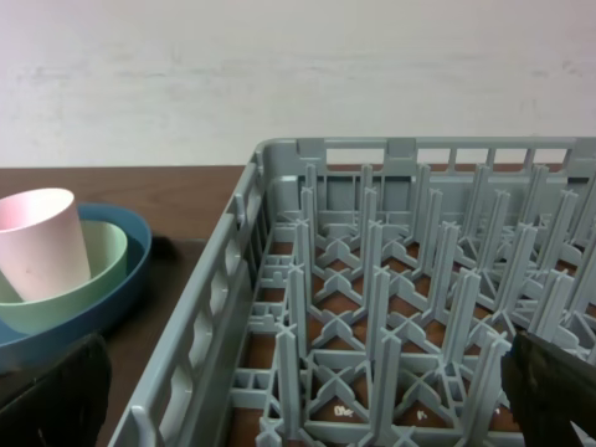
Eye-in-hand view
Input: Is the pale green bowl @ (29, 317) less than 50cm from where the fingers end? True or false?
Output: True
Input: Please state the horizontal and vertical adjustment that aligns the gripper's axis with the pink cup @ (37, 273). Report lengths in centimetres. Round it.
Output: 21cm left, then 10cm down
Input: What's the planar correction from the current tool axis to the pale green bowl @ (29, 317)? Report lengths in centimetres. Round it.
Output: 20cm left, then 11cm down
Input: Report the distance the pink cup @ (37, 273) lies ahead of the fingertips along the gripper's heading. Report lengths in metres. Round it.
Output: Approximately 0.20m
